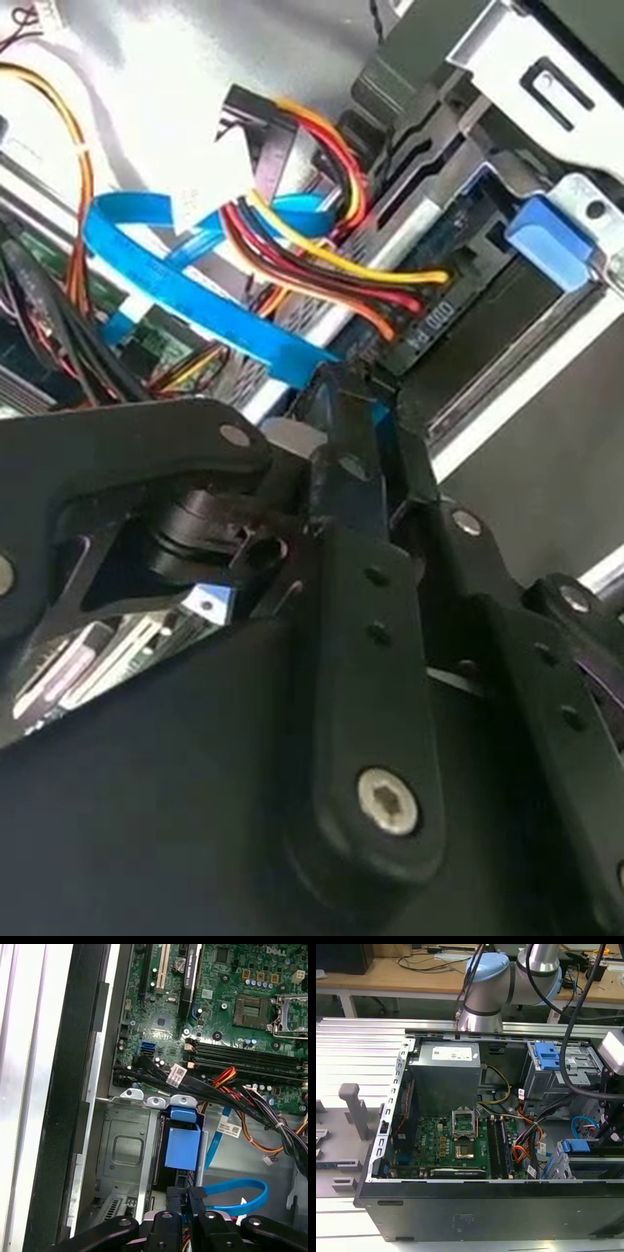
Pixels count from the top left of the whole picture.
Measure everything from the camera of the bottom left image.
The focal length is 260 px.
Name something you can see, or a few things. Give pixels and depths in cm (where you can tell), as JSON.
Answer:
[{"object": "flat blue wire", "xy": [258, 1202]}, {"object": "disk", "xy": [182, 1148], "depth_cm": 16.8}, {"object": "case wall", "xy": [74, 1104], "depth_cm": 15.3}]

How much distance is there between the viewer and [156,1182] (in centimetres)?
17.2

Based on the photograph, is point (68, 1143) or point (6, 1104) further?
point (6, 1104)

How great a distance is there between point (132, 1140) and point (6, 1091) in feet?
0.565

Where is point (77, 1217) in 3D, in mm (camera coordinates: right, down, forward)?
(-47, 74, 158)

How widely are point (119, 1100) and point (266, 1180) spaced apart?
9.58 inches

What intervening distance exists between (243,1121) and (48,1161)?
207 millimetres

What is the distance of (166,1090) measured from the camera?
252 millimetres

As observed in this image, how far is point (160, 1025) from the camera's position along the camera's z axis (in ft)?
1.033

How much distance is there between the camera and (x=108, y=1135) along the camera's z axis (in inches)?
12.70

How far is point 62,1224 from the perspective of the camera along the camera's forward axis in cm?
15.4

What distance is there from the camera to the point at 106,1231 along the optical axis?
100 mm

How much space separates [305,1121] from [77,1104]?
0.264 m

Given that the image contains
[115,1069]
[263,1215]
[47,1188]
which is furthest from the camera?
[263,1215]

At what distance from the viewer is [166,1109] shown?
0.173 meters

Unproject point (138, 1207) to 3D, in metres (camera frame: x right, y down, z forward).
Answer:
(-0.010, 0.072, 0.168)

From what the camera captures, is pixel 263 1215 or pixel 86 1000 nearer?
pixel 86 1000

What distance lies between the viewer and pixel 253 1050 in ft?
1.004
